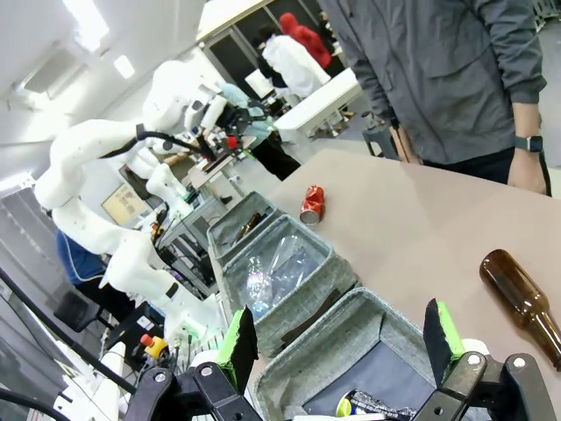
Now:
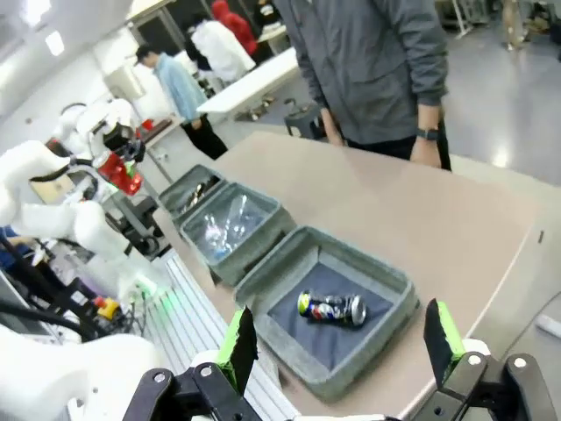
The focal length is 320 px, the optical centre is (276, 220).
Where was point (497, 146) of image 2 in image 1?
out of view
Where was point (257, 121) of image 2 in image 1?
[337, 137]
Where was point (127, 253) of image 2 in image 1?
[170, 294]
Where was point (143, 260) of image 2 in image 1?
[192, 300]
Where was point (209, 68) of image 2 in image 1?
[284, 85]
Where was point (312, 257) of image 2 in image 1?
[372, 332]
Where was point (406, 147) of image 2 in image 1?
[503, 163]
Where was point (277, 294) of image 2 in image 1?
[319, 379]
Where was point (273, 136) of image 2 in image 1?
[340, 155]
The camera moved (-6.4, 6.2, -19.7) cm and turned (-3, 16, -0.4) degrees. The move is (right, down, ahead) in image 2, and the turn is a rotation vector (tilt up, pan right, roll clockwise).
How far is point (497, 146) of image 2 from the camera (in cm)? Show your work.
Match in image 1: out of view, so can't triangulate
Depth ≈ 185.9 cm
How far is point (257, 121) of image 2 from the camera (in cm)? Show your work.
Match in image 1: (337, 137)
Lens distortion: small
Corrected for the turn = (337, 137) rotated by (3, -16, 0.4) degrees = (248, 120)
Disparity in x = 248 − 257 = -9 px, too small to triangulate
Depth ≈ 377.4 cm
